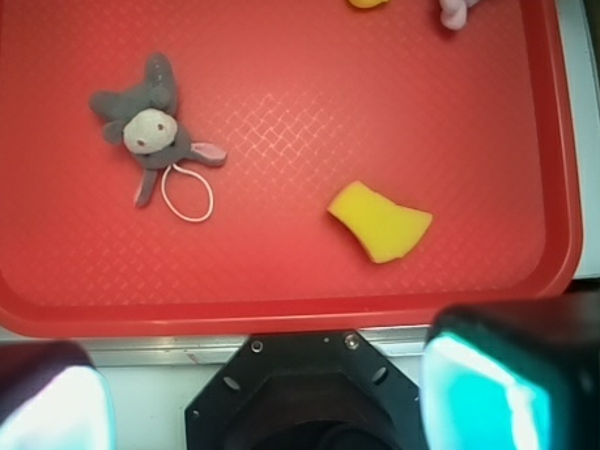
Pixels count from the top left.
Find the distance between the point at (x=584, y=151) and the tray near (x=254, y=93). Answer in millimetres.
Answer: 237 mm
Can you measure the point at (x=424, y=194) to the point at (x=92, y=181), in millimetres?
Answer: 219 mm
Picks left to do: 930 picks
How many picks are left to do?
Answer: 930 picks
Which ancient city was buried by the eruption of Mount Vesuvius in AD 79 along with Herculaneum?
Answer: Pompeii
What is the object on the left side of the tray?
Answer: A small grey plush animal
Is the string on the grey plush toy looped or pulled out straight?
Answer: The string is looped.
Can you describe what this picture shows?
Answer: A red tray holds a grey plush animal with a white string loop and a yellow sponge-like piece, with parts of two other items at the top edge and gripper parts along the bottom.
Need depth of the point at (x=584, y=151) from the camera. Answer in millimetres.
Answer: 307 mm
